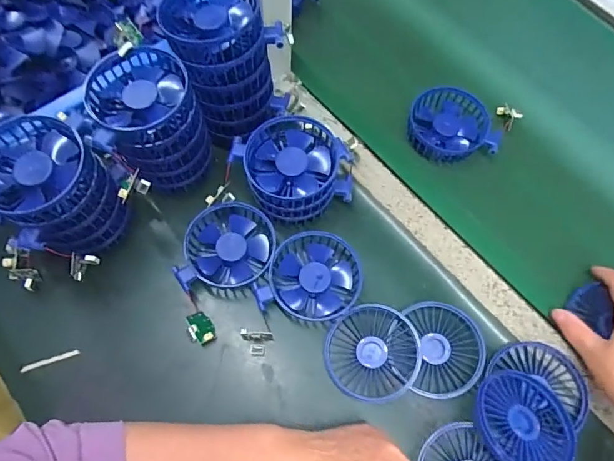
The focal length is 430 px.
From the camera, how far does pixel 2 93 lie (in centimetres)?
41.8

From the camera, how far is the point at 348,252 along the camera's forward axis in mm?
435

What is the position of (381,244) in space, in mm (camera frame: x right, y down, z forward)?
(78, 15, 448)

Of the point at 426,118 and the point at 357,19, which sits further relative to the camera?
the point at 357,19

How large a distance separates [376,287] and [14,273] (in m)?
0.354

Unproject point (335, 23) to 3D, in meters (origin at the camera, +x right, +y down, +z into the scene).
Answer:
(0.037, -0.275, 0.586)

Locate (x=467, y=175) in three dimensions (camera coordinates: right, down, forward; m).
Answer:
(0.190, -0.064, 0.517)

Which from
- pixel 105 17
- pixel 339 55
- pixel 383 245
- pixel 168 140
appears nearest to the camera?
pixel 168 140

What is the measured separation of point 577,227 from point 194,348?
0.449m

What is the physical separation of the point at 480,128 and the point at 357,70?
0.173 meters

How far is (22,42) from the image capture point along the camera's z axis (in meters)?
0.421

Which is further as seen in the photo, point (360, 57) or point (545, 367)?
point (360, 57)

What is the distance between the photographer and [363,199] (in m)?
0.452

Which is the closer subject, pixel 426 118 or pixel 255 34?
pixel 255 34

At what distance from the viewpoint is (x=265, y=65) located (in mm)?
422

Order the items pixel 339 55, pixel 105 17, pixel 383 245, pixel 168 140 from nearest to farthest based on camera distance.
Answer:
pixel 168 140 < pixel 383 245 < pixel 105 17 < pixel 339 55

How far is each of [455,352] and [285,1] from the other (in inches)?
15.19

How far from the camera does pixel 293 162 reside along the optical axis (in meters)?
0.412

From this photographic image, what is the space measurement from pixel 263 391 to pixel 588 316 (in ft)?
1.067

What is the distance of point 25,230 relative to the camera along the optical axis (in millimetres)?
341

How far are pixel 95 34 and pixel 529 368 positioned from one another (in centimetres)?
56.5

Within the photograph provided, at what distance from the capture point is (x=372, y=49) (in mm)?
583

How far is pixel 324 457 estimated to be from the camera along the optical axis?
0.307 m
